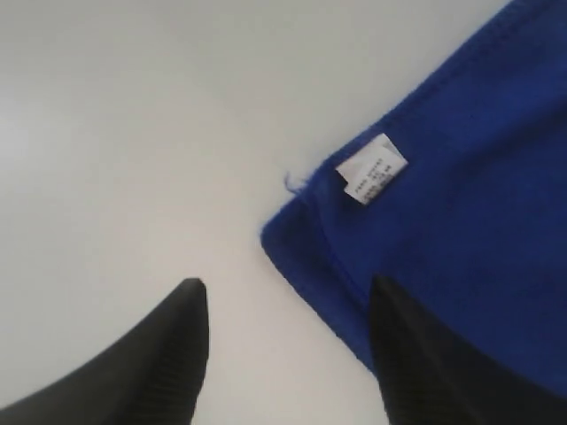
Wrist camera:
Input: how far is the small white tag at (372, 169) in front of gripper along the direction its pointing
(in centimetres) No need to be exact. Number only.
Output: 9
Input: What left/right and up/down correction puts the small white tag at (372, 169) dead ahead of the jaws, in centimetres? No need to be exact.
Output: 4 to the right and 1 up
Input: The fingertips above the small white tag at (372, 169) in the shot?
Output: no
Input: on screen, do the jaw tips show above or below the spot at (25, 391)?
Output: above
